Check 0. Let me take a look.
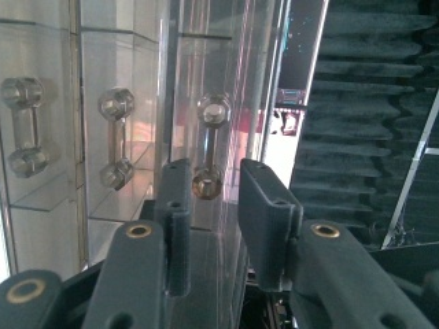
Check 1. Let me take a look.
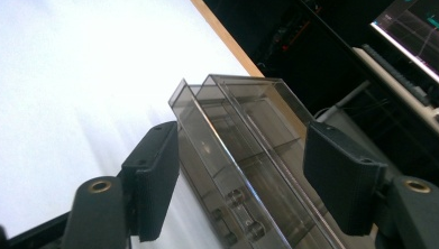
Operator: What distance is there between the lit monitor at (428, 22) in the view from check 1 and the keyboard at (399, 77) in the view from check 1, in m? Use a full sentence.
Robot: The lit monitor at (428, 22) in the view from check 1 and the keyboard at (399, 77) in the view from check 1 are 0.35m apart.
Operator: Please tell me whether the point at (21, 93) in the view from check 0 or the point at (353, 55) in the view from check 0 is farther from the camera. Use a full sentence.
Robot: Of the point at (21, 93) in the view from check 0 and the point at (353, 55) in the view from check 0, the more remote from the camera is the point at (353, 55) in the view from check 0.
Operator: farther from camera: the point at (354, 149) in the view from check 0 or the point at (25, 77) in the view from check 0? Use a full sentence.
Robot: In terms of distance to the camera, between the point at (354, 149) in the view from check 0 and the point at (25, 77) in the view from check 0 the larger belongs to the point at (354, 149) in the view from check 0.
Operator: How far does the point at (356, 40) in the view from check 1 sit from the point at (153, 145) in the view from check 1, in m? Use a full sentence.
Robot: The straight-line distance between the point at (153, 145) in the view from check 1 and the point at (356, 40) in the view from check 1 is 1.84m.
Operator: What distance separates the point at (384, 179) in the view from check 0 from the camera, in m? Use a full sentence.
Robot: The camera sees the point at (384, 179) in the view from check 0 at a depth of 2.28m.
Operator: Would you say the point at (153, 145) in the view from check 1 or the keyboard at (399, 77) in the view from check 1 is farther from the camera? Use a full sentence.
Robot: Between the point at (153, 145) in the view from check 1 and the keyboard at (399, 77) in the view from check 1, the one lying at greater depth is the keyboard at (399, 77) in the view from check 1.
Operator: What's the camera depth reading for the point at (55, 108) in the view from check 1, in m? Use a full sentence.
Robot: In camera coordinates, the point at (55, 108) in the view from check 1 has a depth of 0.23m.
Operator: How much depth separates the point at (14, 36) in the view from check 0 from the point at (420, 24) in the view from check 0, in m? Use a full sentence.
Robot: Compared with the point at (14, 36) in the view from check 0, the point at (420, 24) in the view from check 0 is farther from the lens by 1.81m.
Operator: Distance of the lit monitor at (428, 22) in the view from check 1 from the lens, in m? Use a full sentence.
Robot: From where the picture was taken, the lit monitor at (428, 22) in the view from check 1 is about 1.28m away.
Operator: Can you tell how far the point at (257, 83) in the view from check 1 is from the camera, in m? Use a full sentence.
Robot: The camera sees the point at (257, 83) in the view from check 1 at a depth of 0.27m.
